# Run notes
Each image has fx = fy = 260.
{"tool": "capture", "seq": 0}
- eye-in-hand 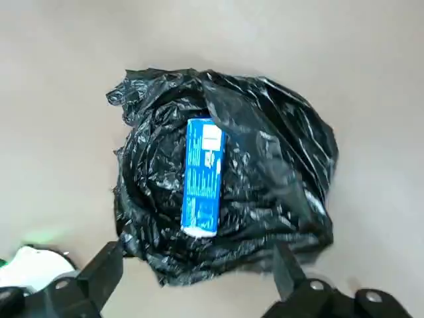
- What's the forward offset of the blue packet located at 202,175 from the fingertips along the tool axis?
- Something like 22.7 centimetres.
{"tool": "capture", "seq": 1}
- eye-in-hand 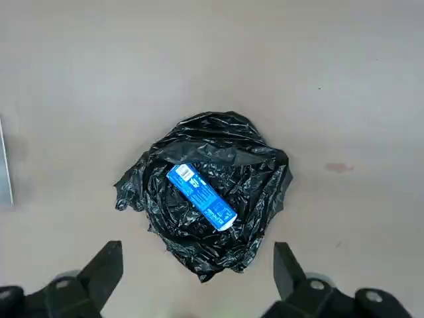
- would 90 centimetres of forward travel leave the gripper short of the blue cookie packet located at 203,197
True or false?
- False.
